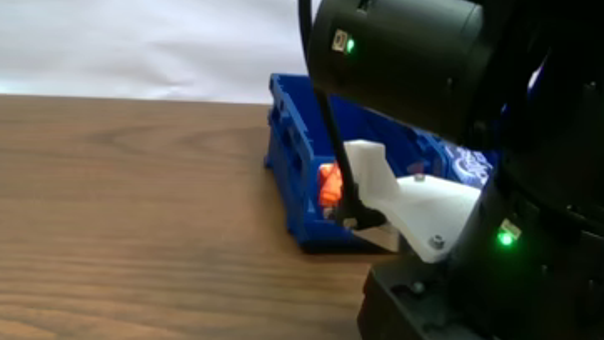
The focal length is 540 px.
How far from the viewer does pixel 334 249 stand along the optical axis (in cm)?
41.8

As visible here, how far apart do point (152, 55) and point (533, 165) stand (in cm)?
47.7

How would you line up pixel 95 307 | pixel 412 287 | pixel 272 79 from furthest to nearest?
pixel 272 79 > pixel 95 307 > pixel 412 287

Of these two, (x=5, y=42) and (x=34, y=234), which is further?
(x=5, y=42)

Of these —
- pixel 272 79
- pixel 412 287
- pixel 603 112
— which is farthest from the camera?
pixel 272 79

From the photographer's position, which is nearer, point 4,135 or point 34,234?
point 34,234

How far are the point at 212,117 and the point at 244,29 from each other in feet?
0.332

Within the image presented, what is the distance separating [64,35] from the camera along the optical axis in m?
0.548

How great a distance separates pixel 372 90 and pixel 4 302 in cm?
26.2

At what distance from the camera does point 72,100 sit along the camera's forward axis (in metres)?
0.571

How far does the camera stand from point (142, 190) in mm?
442

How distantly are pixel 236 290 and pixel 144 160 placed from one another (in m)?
0.185

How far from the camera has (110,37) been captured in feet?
1.836

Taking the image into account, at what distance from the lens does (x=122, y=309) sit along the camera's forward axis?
1.058 ft

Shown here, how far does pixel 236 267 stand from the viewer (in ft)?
1.243

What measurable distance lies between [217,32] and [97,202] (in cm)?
25.2

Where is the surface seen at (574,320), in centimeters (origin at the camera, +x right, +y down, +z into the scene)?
(8.6, 4.9, 19.0)

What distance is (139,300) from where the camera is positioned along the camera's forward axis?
0.332 metres

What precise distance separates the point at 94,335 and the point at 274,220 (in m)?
0.176

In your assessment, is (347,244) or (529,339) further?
(347,244)

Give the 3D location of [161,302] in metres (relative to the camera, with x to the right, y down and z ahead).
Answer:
(-0.090, 0.085, 0.335)

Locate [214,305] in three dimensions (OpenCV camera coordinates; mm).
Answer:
(-57, 87, 341)

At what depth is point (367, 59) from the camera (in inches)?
7.22
